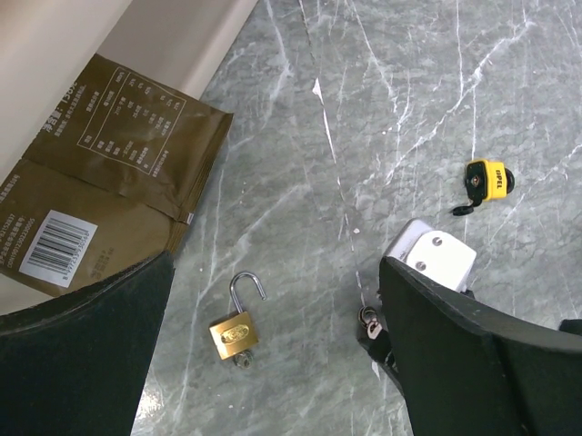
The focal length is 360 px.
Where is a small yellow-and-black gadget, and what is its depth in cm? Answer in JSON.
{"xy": [489, 181], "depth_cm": 40.5}
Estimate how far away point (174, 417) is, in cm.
30.6
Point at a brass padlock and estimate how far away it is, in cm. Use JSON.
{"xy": [235, 336], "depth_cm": 32.0}
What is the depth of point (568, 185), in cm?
47.9
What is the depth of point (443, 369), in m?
0.087
